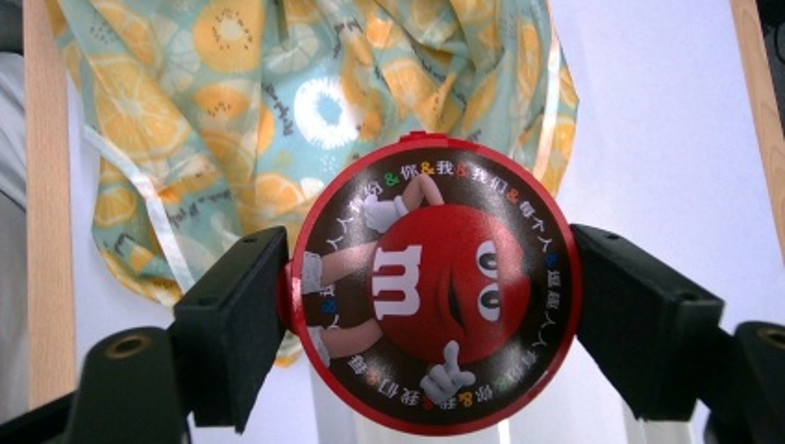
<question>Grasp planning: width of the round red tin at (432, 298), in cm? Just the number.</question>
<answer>6.3</answer>
